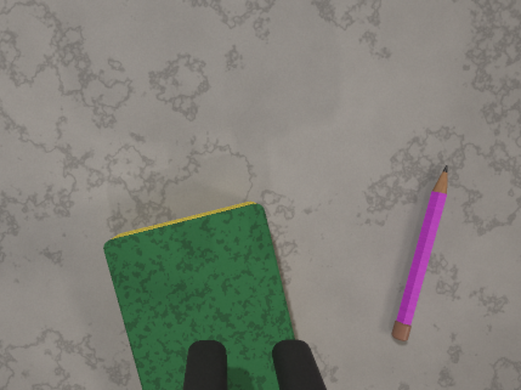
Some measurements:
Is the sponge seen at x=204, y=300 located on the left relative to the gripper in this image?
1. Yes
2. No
1
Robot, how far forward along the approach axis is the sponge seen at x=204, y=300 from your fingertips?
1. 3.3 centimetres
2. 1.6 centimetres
1
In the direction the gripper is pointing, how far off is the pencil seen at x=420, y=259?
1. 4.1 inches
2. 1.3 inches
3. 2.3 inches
3
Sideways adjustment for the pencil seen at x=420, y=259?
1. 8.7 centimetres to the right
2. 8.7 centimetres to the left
1
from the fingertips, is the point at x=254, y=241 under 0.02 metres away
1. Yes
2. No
2
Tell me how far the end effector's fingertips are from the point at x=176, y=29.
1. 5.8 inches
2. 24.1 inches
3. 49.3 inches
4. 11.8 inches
1
